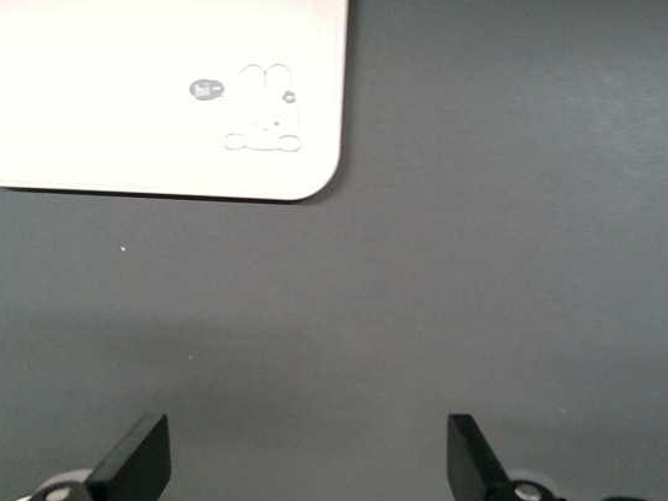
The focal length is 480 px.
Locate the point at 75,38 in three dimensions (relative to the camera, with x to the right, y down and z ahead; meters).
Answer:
(-0.201, -0.165, 0.369)

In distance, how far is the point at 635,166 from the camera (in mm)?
325

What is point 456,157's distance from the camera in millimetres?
340

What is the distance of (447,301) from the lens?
13.60 inches

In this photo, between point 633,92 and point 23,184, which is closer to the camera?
point 633,92

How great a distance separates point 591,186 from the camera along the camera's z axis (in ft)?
1.08

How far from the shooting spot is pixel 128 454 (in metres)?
0.12

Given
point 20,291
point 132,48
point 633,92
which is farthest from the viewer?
point 20,291

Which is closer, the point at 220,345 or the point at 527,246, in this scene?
the point at 527,246

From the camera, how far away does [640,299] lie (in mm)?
329

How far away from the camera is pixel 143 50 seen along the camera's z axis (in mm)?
363

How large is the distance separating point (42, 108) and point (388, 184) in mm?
280

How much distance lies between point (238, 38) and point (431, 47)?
141 millimetres

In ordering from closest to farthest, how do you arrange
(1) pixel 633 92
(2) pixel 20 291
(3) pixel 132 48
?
1. (1) pixel 633 92
2. (3) pixel 132 48
3. (2) pixel 20 291

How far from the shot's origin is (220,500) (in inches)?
14.80

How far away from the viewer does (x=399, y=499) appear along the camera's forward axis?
14.07 inches

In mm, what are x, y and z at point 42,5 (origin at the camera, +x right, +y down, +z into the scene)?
(-228, -191, 371)

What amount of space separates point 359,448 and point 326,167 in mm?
214

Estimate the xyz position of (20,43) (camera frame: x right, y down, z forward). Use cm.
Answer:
(-24.8, -16.4, 37.5)

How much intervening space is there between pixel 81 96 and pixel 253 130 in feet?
0.47

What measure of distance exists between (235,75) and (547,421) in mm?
342

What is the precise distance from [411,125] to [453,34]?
2.69 inches
